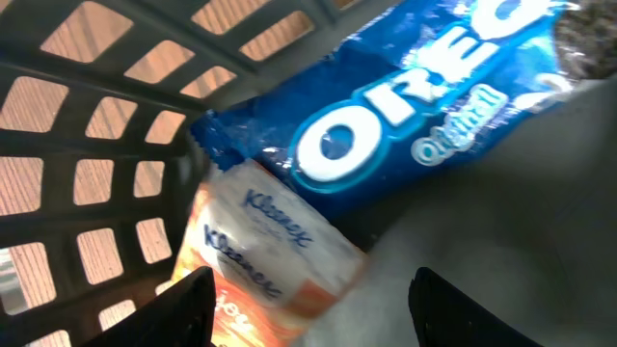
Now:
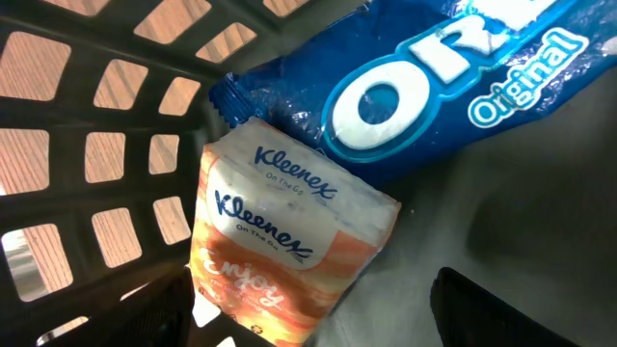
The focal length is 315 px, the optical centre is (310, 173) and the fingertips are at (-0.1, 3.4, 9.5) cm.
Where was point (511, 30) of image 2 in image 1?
[448, 83]
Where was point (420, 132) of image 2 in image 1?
[373, 168]
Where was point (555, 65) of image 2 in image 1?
[483, 114]
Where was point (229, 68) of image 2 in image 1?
[211, 104]
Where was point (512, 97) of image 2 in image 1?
[450, 139]
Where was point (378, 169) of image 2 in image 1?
[338, 199]
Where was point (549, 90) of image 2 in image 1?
[481, 135]
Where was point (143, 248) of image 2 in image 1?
[124, 266]
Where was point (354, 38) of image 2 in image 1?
[317, 83]
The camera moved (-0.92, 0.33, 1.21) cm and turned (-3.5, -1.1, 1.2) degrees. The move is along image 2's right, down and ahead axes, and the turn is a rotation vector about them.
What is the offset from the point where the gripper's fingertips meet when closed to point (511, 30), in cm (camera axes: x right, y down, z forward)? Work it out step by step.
Match in image 1: (448, 83)
Lens distortion: small
With the camera's turn undone = (448, 83) rotated by (3.5, 1.1, -1.2) degrees = (456, 58)
Shift in x = 456 - 511 = -55 px
Pixels from centre = 456 - 310 = 146 px
Depth = (focal length * move right - pixels from centre * move ahead) / shift = (315 * (-0.92) - 146 * 1.21) / (-55) = (-289.8 - 176.66) / (-55) = -466.46 / (-55) = 8.5 cm
Right of the camera = (x - centre x) * depth / focal length = (511 - 310) * 8.5 / 315 = 5.4 cm
Down from the camera = (y - centre y) * depth / focal length = (30 - 173) * 8.5 / 315 = -3.9 cm
From the fingertips = (right, down, depth) - fingertips = (5.4, -3.9, 8.5) - (-0.1, 3.4, 9.5) = (5.5, -7.3, -1.0) cm
Between the fingers? no
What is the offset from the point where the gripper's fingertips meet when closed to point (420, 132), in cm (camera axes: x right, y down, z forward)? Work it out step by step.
Match in image 1: (373, 168)
Lens distortion: small
With the camera's turn undone = (373, 168) rotated by (3.5, 1.1, -1.2) degrees = (379, 147)
Shift in x = 379 - 420 = -41 px
Pixels from centre = 379 - 310 = 69 px
Depth = (focal length * move right - pixels from centre * move ahead) / shift = (315 * (-0.92) - 69 * 1.21) / (-41) = (-289.8 - 83.49) / (-41) = -373.29 / (-41) = 9.1 cm
Right of the camera = (x - centre x) * depth / focal length = (420 - 310) * 9.1 / 315 = 3.2 cm
Down from the camera = (y - centre y) * depth / focal length = (132 - 173) * 9.1 / 315 = -1.2 cm
From the fingertips = (right, down, depth) - fingertips = (3.2, -1.2, 9.1) - (-0.1, 3.4, 9.5) = (3.3, -4.6, -0.4) cm
Between the fingers? no
